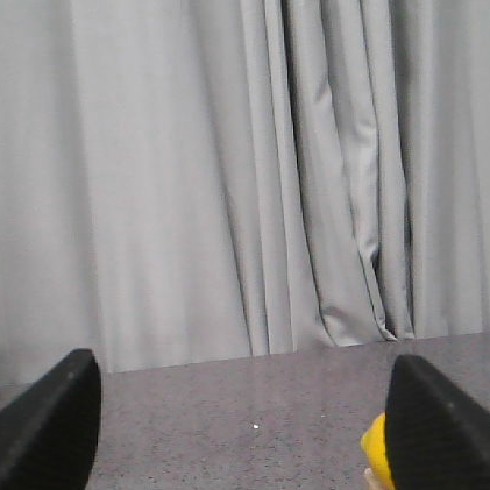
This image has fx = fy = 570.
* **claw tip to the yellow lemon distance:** 35cm
